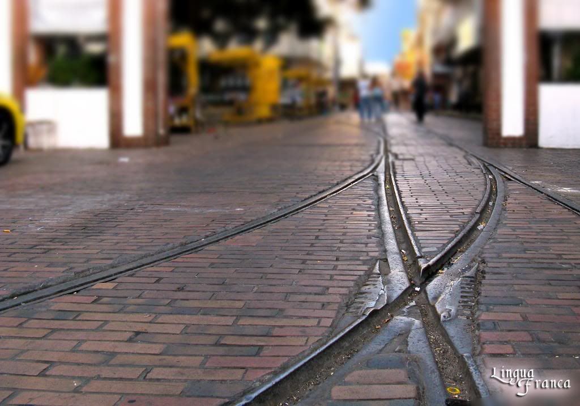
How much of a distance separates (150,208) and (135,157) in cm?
611

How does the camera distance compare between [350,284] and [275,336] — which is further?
[350,284]

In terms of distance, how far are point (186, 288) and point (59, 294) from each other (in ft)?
2.60

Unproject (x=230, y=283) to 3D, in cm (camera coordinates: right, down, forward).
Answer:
(-39, 52, 459)

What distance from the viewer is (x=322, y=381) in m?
3.14

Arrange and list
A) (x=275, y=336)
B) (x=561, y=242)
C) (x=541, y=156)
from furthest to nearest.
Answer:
(x=541, y=156) → (x=561, y=242) → (x=275, y=336)

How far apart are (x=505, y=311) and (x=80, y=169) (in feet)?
28.1

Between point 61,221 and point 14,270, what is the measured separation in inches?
73.0

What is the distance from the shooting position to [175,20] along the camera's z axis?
1052 inches

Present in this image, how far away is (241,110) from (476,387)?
2640 centimetres

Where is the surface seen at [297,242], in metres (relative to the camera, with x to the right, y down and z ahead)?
(0.06, 0.32, 5.69)

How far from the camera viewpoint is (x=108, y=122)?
15484 millimetres

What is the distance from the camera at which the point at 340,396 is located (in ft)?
9.75

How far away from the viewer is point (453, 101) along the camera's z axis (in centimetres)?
4031

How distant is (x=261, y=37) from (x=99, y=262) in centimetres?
3026

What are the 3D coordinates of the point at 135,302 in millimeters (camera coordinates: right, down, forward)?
(-929, 596, 4238)

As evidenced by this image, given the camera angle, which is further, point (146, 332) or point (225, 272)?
point (225, 272)

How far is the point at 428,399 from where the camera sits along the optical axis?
292 cm

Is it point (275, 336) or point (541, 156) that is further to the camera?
point (541, 156)

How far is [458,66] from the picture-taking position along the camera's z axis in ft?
132

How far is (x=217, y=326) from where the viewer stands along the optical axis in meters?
3.80

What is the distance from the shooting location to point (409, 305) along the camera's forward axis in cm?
410

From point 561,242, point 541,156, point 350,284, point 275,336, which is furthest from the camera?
point 541,156
